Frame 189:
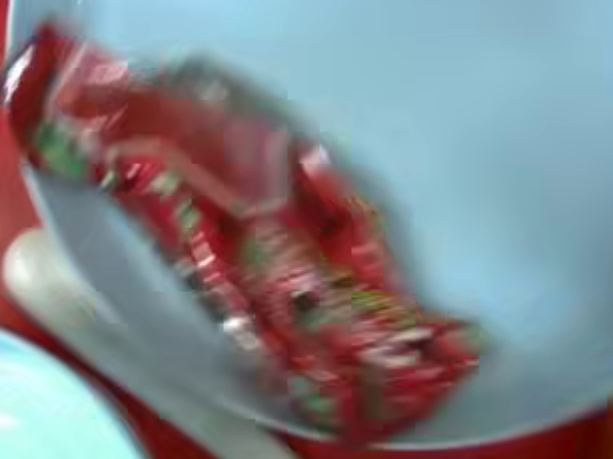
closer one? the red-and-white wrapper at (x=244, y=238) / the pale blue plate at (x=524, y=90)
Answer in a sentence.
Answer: Between the red-and-white wrapper at (x=244, y=238) and the pale blue plate at (x=524, y=90), the one closer to the camera is the red-and-white wrapper.
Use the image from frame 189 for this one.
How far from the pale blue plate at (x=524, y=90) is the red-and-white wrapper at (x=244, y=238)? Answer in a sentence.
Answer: The red-and-white wrapper at (x=244, y=238) and the pale blue plate at (x=524, y=90) sit about 3.6 in from each other.
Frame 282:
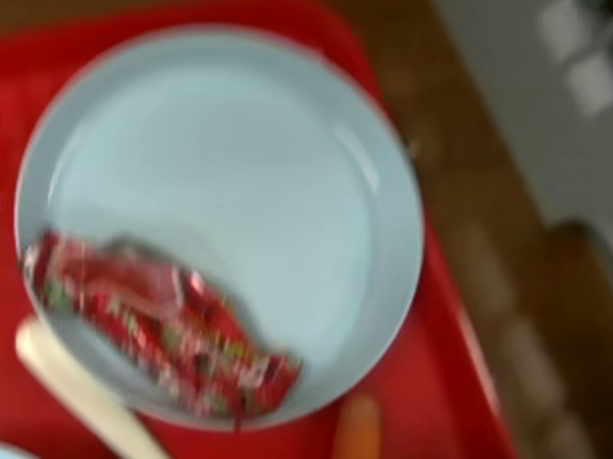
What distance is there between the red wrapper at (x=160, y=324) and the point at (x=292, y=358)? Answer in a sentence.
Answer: The distance of the red wrapper at (x=160, y=324) from the point at (x=292, y=358) is about 2.4 in.
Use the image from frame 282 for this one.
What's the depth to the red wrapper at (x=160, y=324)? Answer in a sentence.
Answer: From the lens, the red wrapper at (x=160, y=324) is about 10.9 in away.
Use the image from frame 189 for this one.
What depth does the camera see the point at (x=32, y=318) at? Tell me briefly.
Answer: The depth of the point at (x=32, y=318) is 6.8 in.
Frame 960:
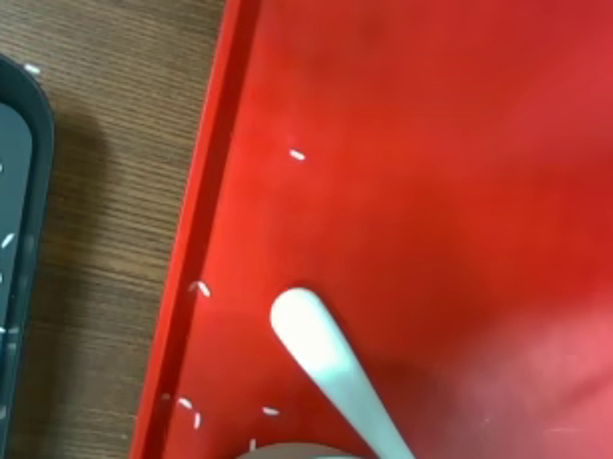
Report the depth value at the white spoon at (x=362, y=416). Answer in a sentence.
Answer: From the lens, the white spoon at (x=362, y=416) is about 10.8 in away.
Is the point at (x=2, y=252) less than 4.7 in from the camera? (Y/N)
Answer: N.
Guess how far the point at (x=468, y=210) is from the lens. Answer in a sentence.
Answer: The distance from the camera to the point at (x=468, y=210) is 11.3 in.
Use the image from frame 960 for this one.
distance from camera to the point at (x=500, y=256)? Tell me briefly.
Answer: The depth of the point at (x=500, y=256) is 11.5 in.
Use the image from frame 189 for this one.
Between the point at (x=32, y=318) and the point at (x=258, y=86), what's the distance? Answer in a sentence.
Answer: The distance from the point at (x=32, y=318) to the point at (x=258, y=86) is 3.6 in.
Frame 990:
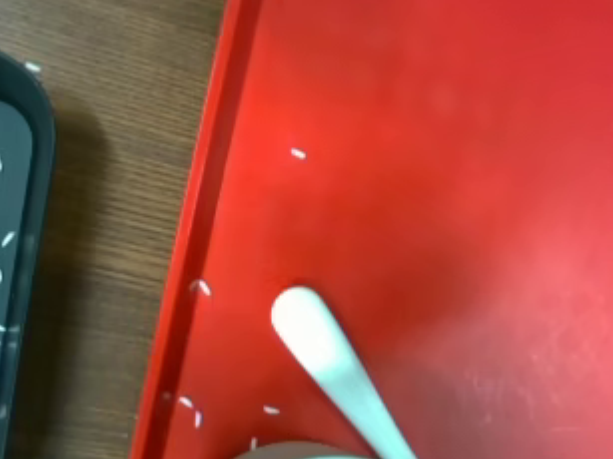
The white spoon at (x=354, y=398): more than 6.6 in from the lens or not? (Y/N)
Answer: Y.
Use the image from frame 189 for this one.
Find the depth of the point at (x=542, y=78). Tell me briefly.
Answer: The depth of the point at (x=542, y=78) is 7.6 in.
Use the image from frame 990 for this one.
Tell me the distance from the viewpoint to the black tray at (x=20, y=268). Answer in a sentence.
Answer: The depth at the black tray at (x=20, y=268) is 9.0 in.
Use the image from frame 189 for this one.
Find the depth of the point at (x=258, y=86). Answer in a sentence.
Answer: The point at (x=258, y=86) lies at roughly 7.3 in from the camera.
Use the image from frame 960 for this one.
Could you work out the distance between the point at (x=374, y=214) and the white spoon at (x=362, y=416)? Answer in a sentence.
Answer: Between the point at (x=374, y=214) and the white spoon at (x=362, y=416), the distance is 3.3 in.
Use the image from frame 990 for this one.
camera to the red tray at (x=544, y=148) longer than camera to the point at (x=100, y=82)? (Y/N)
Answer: Y.
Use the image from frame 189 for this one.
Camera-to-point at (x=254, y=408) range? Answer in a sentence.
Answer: From where the picture was taken, the point at (x=254, y=408) is about 6.3 in away.
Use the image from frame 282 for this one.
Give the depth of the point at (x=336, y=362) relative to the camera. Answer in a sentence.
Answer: The picture puts the point at (x=336, y=362) at a depth of 11.7 in.
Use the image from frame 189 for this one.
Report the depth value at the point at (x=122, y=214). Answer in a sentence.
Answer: The point at (x=122, y=214) lies at roughly 6.7 in from the camera.
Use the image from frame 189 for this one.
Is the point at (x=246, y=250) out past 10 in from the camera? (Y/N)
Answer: N.
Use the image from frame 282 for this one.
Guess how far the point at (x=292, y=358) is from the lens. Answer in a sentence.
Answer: Looking through the camera, the point at (x=292, y=358) is about 11.6 in away.
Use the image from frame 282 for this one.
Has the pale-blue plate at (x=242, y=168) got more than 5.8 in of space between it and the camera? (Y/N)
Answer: Y.
